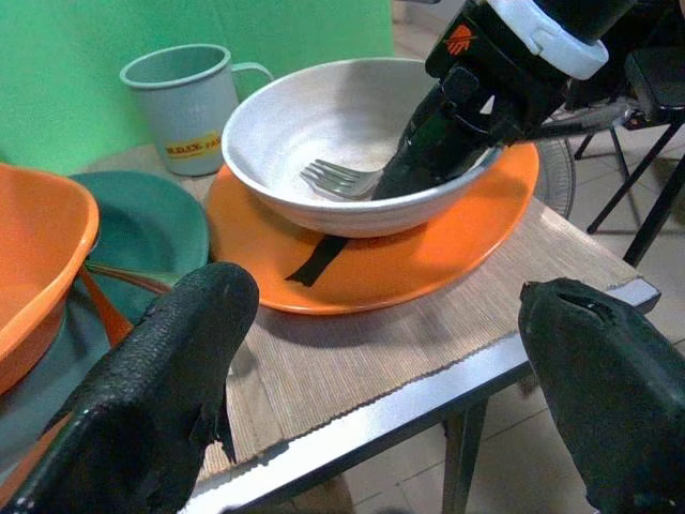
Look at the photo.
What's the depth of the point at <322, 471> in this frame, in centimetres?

approx. 18.0 centimetres

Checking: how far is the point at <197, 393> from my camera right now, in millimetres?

approx. 72 millimetres

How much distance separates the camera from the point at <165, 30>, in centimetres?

approx. 35.2 centimetres

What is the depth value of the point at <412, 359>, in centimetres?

approx. 20.5 centimetres

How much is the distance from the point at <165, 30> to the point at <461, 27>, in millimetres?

approx. 287 millimetres

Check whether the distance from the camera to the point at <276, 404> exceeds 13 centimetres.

yes

